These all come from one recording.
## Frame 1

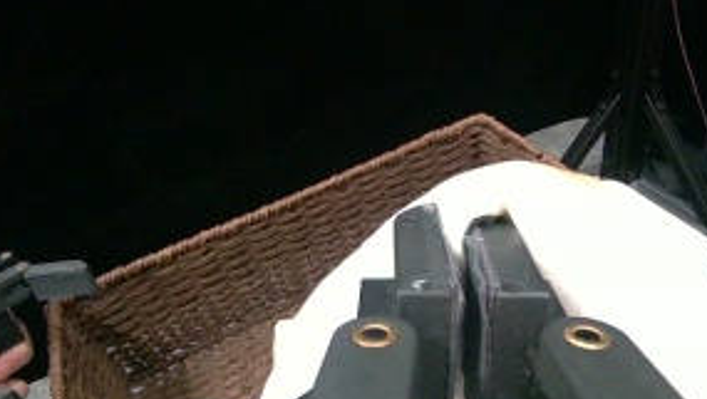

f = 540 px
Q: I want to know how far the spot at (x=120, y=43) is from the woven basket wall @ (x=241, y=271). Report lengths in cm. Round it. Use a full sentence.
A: The spot at (x=120, y=43) and the woven basket wall @ (x=241, y=271) are 63 cm apart.
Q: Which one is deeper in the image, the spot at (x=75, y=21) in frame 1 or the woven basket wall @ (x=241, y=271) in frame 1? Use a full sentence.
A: Of the woven basket wall @ (x=241, y=271) in frame 1 and the spot at (x=75, y=21) in frame 1, the one with the larger depth is the spot at (x=75, y=21) in frame 1.
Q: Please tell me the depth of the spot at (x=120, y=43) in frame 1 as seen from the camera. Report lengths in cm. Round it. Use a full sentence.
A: The camera sees the spot at (x=120, y=43) in frame 1 at a depth of 93 cm.
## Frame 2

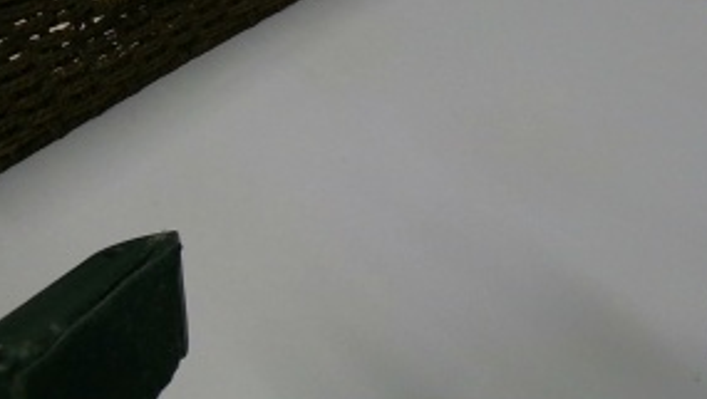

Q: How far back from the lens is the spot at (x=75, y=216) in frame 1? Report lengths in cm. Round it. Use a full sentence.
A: From where the picture was taken, the spot at (x=75, y=216) in frame 1 is about 104 cm away.
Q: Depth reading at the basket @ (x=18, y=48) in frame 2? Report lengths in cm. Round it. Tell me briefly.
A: The depth of the basket @ (x=18, y=48) in frame 2 is 33 cm.
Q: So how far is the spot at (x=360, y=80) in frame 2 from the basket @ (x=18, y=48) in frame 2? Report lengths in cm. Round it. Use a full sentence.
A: The segment joining the spot at (x=360, y=80) in frame 2 and the basket @ (x=18, y=48) in frame 2 has a length of 20 cm.
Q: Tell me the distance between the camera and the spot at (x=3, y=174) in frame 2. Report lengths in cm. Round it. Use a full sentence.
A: The camera's distance to the spot at (x=3, y=174) in frame 2 comes out to 35 cm.
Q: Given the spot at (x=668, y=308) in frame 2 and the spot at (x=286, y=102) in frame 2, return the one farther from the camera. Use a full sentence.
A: Measured from the camera, the farther of the spot at (x=668, y=308) in frame 2 and the spot at (x=286, y=102) in frame 2 is the spot at (x=286, y=102) in frame 2.
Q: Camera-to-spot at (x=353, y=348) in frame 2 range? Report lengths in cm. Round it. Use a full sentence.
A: From the lens, the spot at (x=353, y=348) in frame 2 is about 21 cm away.
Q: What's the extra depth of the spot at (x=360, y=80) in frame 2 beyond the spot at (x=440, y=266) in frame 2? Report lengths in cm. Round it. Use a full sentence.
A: Along the optical axis, the spot at (x=360, y=80) in frame 2 is offset behind the spot at (x=440, y=266) in frame 2 by 10 cm.
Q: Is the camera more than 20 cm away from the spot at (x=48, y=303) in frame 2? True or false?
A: false
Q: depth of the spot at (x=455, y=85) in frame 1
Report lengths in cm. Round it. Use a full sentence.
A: Looking through the camera, the spot at (x=455, y=85) in frame 1 is about 127 cm away.
